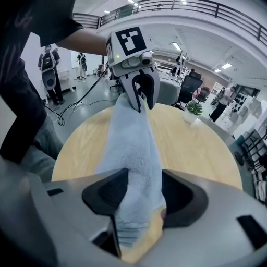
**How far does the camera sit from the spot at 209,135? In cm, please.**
Looks like 24.8 cm.

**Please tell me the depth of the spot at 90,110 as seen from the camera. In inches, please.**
65.2 in.

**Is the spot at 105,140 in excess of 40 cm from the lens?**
nope

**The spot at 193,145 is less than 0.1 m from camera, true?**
nope

